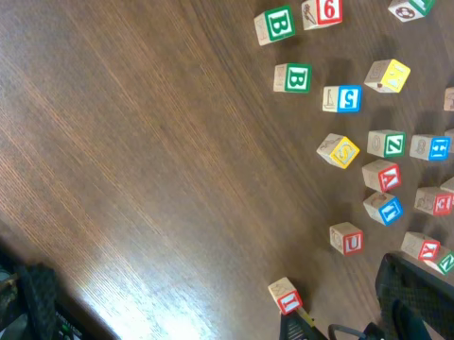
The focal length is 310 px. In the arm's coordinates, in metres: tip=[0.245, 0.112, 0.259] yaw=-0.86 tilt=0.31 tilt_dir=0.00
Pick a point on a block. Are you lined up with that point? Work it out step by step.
Block: pixel (337, 150)
Where the gripper would land: (158, 148)
Error right in the image ~ 0.212 m
Error up in the image ~ -0.003 m
Image right, in the arm's axes = (cos(yaw), sin(yaw)) = (cos(-0.86), sin(-0.86)) = (0.652, -0.758)
Image up, in the arm's axes = (-sin(yaw), cos(yaw)) = (0.758, 0.652)
Move = error right * image right + error up * image up = 0.212 * (0.652, -0.758) + (-0.003) * (0.758, 0.652) = (0.136, -0.163) m
New position = tip + move = (0.245, 0.112) + (0.136, -0.163) = (0.381, -0.051) m
Length of the move = sqrt(0.136**2 + (-0.163)**2) = 0.212 m
Lined up (within 0.02 m)? 0.212 >= 0.02, so no
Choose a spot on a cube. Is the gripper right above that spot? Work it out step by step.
Cube: pixel (274, 23)
Where the gripper would land: (158, 148)
Error right in the image ~ 0.121 m
Error up in the image ~ 0.135 m
Image right, in the arm's axes = (cos(yaw), sin(yaw)) = (cos(-0.86), sin(-0.86)) = (0.652, -0.758)
Image up, in the arm's axes = (-sin(yaw), cos(yaw)) = (0.758, 0.652)
Move = error right * image right + error up * image up = 0.121 * (0.652, -0.758) + 0.135 * (0.758, 0.652) = (0.181, -0.004) m
New position = tip + move = (0.245, 0.112) + (0.181, -0.004) = (0.426, 0.108) m
Length of the move = sqrt(0.181**2 + (-0.004)**2) = 0.181 m
Lined up (within 0.02 m)? 0.181 >= 0.02, so no
